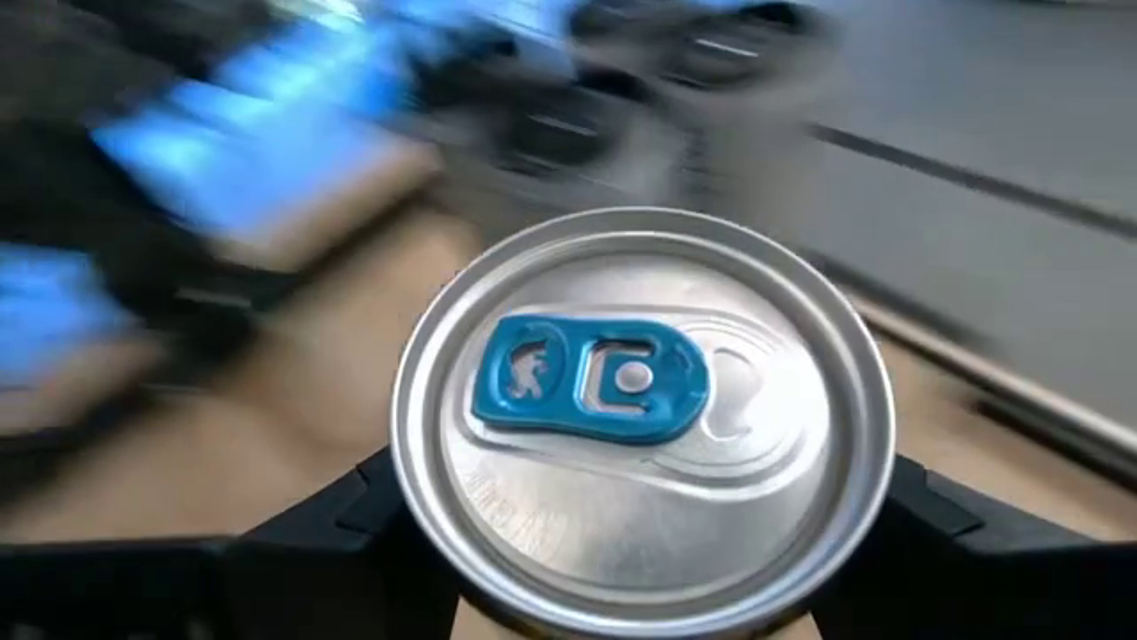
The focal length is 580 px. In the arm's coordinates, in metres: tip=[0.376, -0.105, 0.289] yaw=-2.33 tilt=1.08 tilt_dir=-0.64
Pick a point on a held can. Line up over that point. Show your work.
Held can: pixel (638, 418)
Where the gripper would land: (635, 418)
Gap right in the picture ≈ 0.003 m
Gap up in the picture ≈ -0.019 m
Picture right, in the arm's axes = (cos(yaw), sin(yaw)) = (cos(-2.33), sin(-2.33)) = (-0.688, -0.725)
Picture up, in the arm's axes = (-sin(yaw), cos(yaw)) = (0.725, -0.688)
Move = gap right × picture right + gap up × picture up = 0.003 × (-0.688, -0.725) + (-0.019) × (0.725, -0.688) = (-0.016, 0.011) m
New position = tip + move = (0.376, -0.105) + (-0.016, 0.011) = (0.360, -0.094) m
Length of the move = √((-0.016)² + 0.011²) = 0.019 m
Lined up already (within 0.02 m)? 0.019 < 0.02, so yes
